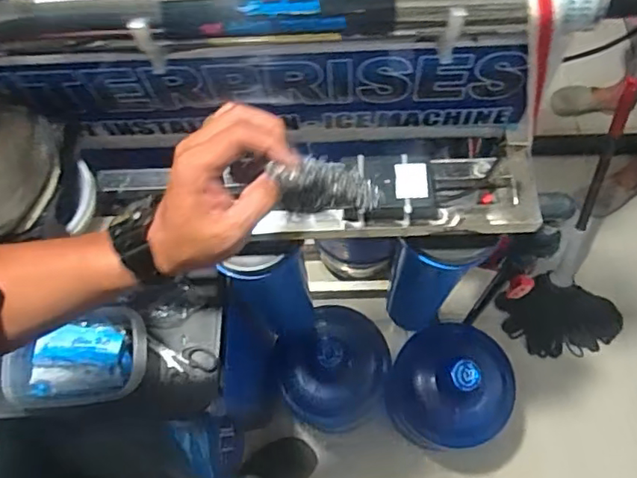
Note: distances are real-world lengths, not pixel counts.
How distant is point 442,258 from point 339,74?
0.815 feet

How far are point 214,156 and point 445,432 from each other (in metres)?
0.95

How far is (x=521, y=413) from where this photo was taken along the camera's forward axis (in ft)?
5.02

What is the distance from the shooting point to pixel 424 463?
1.51 m

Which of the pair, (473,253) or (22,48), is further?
(473,253)

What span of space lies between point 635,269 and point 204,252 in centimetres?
152.4

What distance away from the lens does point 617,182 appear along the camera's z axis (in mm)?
1663

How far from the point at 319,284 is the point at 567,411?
2.443ft

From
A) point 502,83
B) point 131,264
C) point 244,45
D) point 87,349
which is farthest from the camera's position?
point 87,349

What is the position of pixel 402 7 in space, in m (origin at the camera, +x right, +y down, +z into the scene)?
(0.069, -0.192, 0.460)

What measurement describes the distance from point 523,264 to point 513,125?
0.26 metres

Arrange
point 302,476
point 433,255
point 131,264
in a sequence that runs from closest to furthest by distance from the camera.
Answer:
point 131,264
point 433,255
point 302,476

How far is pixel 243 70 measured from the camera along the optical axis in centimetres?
54.6

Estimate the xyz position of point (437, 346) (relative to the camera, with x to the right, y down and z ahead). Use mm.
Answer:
(255, 227, 1232)

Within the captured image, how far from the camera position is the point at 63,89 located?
0.58m

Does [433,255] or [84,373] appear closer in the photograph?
[433,255]

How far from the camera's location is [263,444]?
4.955 ft

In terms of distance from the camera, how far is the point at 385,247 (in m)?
1.40

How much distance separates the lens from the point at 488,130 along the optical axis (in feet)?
2.13

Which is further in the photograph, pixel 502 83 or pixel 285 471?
pixel 285 471

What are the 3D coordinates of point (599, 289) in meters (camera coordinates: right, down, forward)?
(0.793, 0.141, 1.596)

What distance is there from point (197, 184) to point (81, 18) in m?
0.20

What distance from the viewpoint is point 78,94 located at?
1.921ft
